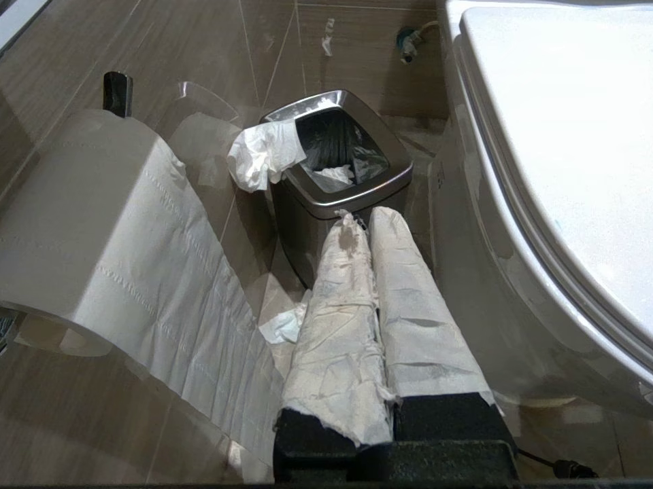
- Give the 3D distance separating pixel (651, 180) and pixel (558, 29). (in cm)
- about 24.5 cm
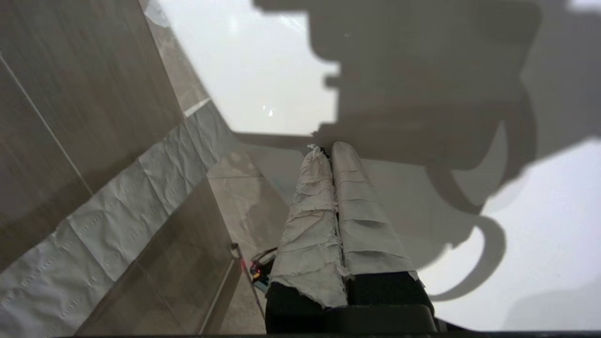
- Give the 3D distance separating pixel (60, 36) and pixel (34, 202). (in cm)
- about 23.3 cm
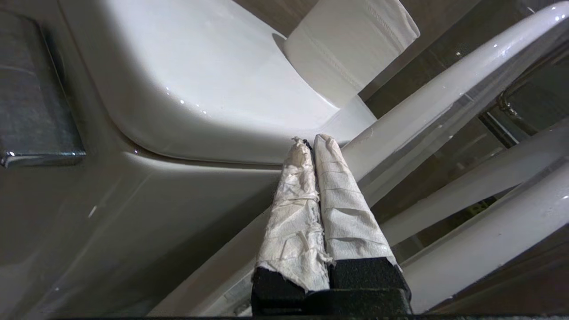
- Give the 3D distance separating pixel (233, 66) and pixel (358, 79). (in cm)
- about 13.5 cm
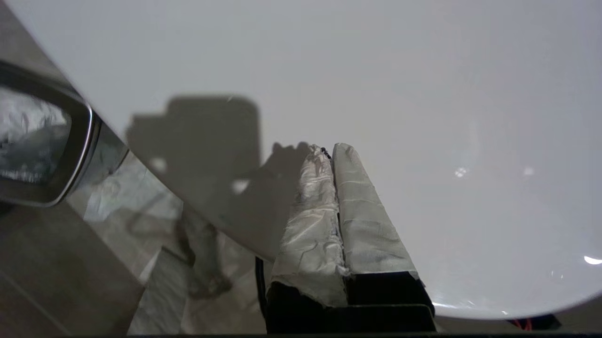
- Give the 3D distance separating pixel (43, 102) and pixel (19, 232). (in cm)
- about 27.8 cm
